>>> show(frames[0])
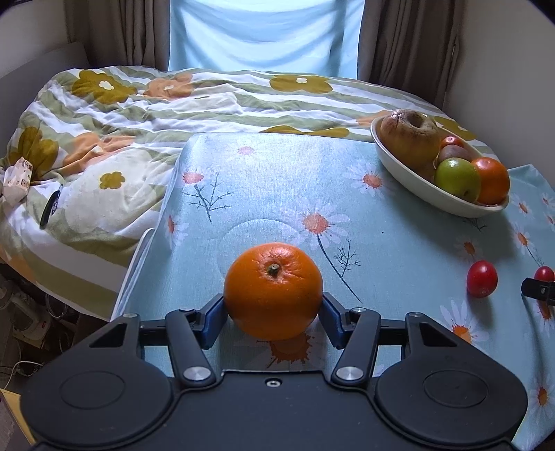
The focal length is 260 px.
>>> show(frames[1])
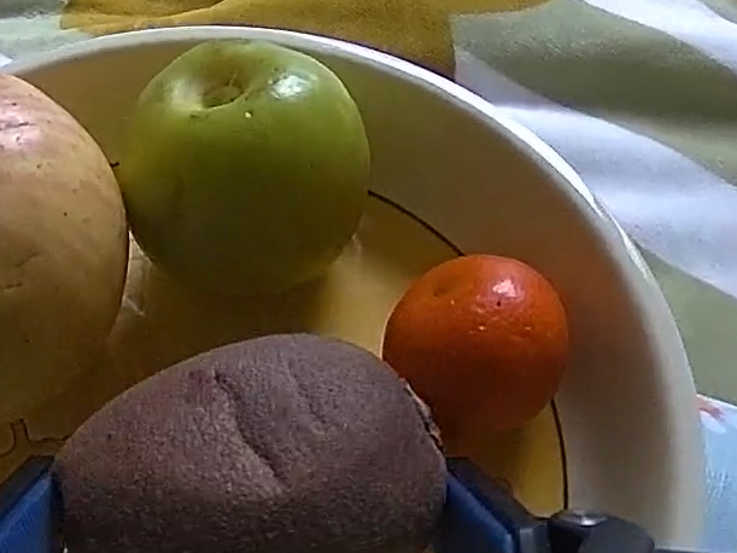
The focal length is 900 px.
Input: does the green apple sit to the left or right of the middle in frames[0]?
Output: right
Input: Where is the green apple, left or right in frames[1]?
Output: left
